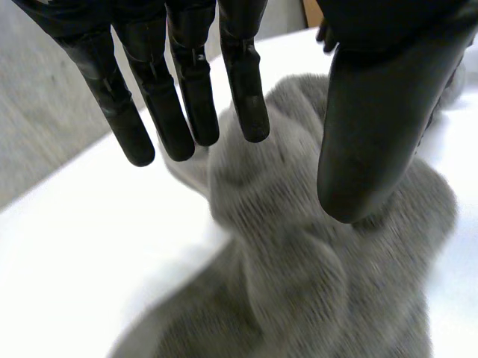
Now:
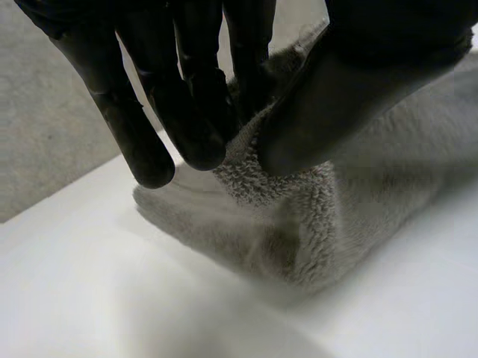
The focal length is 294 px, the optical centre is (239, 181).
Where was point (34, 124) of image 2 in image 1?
out of view
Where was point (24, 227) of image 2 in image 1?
out of view
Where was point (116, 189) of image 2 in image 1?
[4, 253]
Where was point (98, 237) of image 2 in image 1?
out of view
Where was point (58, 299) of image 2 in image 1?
out of view
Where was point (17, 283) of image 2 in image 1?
out of view
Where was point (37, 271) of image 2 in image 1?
out of view
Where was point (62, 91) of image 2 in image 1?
out of view
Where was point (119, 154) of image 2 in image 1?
[10, 204]
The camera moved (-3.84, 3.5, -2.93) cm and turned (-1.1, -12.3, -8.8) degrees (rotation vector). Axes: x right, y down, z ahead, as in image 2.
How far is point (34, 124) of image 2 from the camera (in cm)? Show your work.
Same point in image 1: out of view, so can't triangulate
Estimated depth ≈ 55.9 cm
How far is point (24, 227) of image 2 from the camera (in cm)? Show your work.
Same point in image 1: out of view, so can't triangulate
Estimated depth ≈ 51.1 cm
